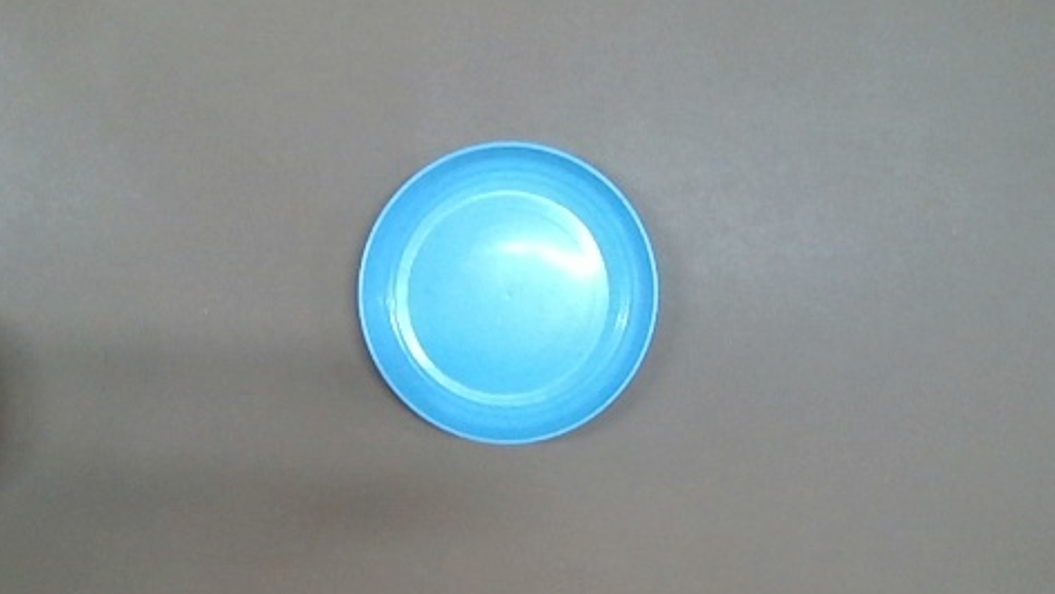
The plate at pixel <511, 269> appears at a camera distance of 0.582 metres.
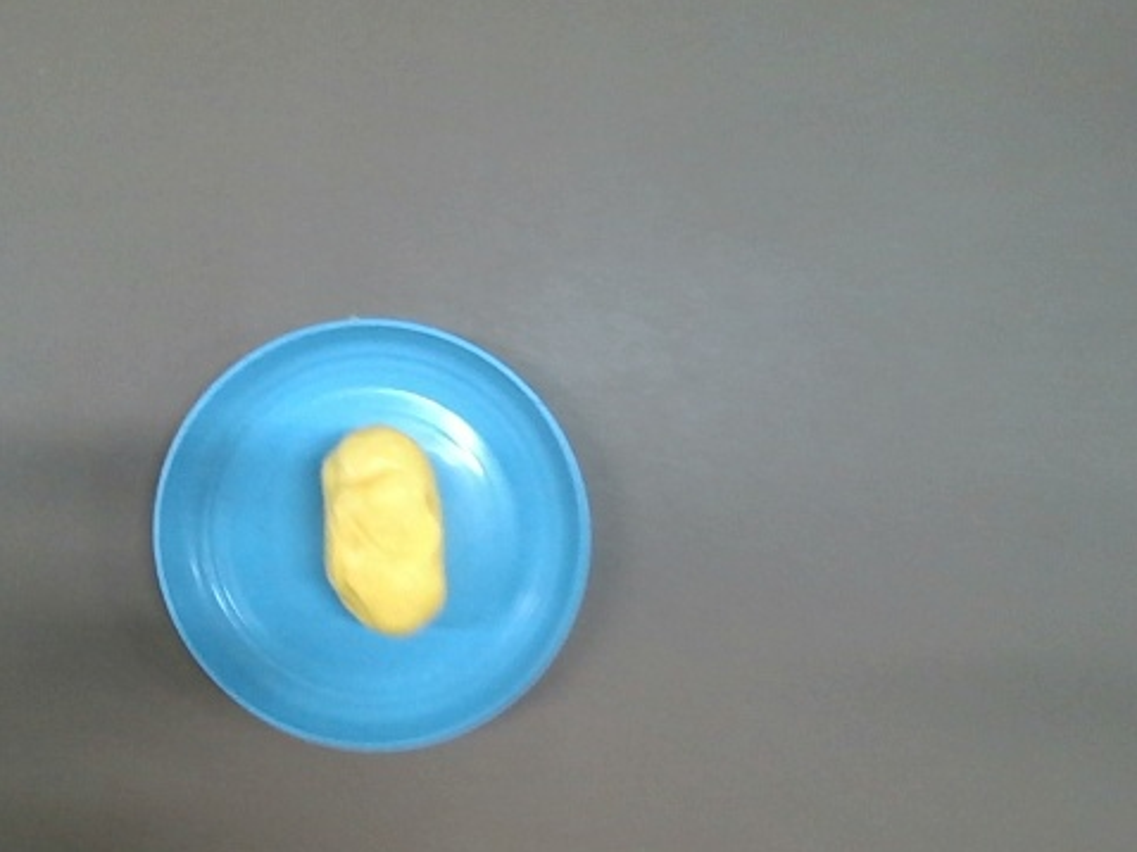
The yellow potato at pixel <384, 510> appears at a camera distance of 0.388 metres.
